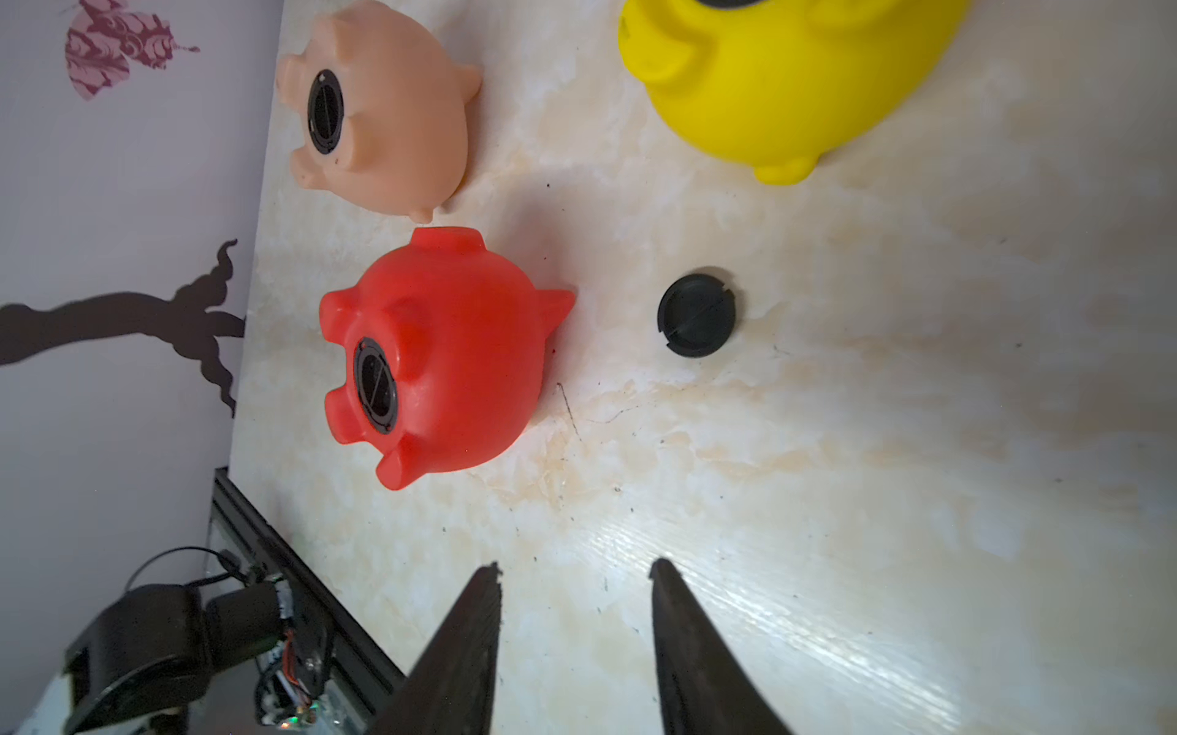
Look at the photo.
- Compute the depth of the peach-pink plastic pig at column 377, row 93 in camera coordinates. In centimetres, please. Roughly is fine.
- 24 centimetres
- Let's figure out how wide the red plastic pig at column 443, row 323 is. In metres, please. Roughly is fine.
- 0.11 metres
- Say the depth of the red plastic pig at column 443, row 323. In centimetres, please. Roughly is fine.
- 18 centimetres
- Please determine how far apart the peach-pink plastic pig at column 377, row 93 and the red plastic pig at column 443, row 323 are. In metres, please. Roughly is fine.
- 0.15 metres
